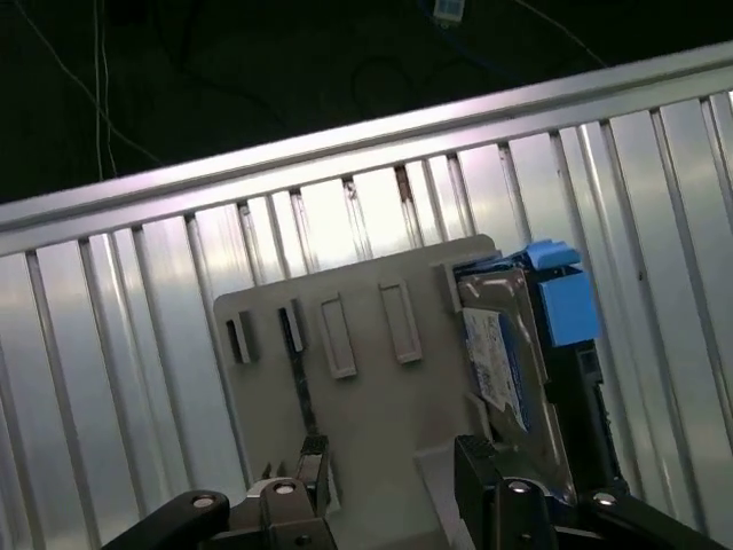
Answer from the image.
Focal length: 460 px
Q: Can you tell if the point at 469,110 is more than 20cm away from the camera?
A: Yes.
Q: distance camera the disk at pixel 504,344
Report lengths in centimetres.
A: 22.3cm.
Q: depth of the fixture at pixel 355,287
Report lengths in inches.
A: That's 12.8in.
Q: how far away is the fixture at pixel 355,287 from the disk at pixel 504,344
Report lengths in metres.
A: About 0.130m, straight-line.
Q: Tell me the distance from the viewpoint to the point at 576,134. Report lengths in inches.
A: The depth is 13.4in.
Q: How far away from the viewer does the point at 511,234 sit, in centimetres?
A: Approximately 33.7cm.
